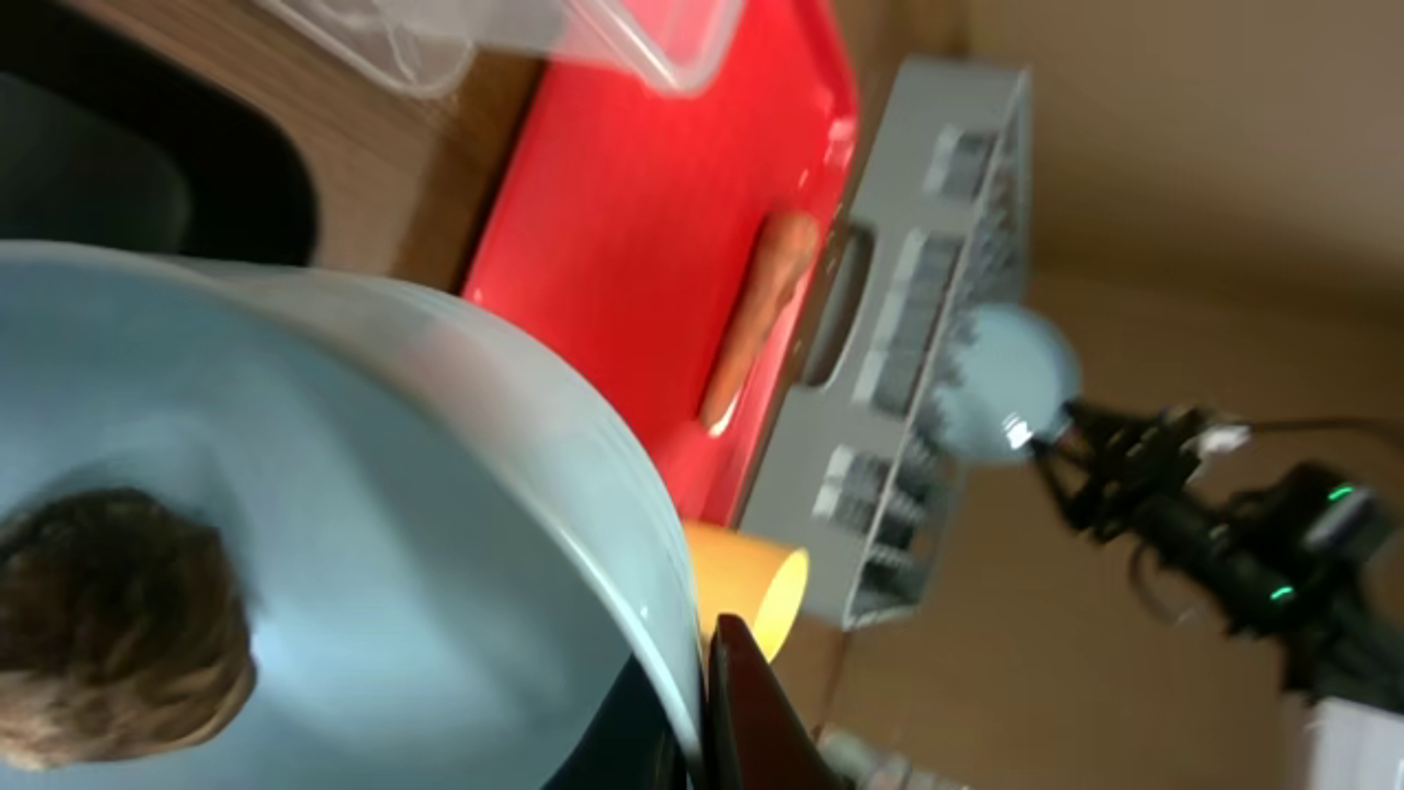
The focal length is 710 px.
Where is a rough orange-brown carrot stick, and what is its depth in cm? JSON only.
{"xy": [786, 249], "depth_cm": 43.5}
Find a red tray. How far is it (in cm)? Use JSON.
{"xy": [650, 176], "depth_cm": 34.4}
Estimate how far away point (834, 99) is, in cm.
49.9
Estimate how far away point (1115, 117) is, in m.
0.71
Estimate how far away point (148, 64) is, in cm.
13.6
